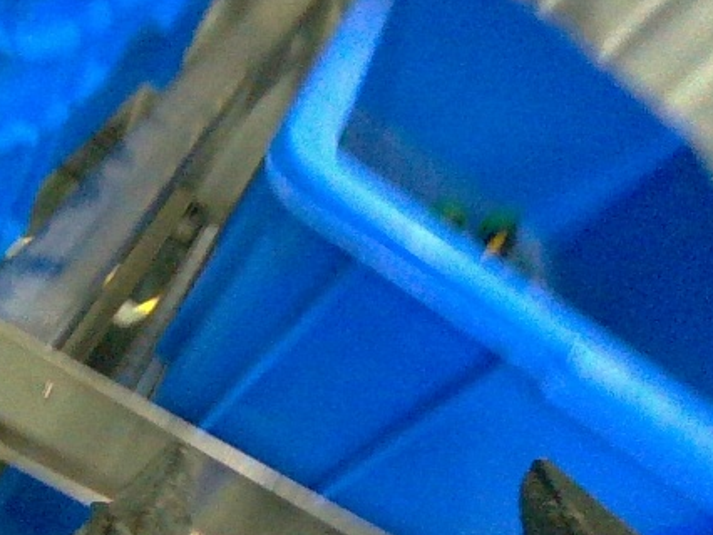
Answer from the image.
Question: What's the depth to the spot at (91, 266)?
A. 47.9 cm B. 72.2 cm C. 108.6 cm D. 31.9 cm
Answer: D

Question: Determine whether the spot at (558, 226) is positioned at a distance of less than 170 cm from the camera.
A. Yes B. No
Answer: A

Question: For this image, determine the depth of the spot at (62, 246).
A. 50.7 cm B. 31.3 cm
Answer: B

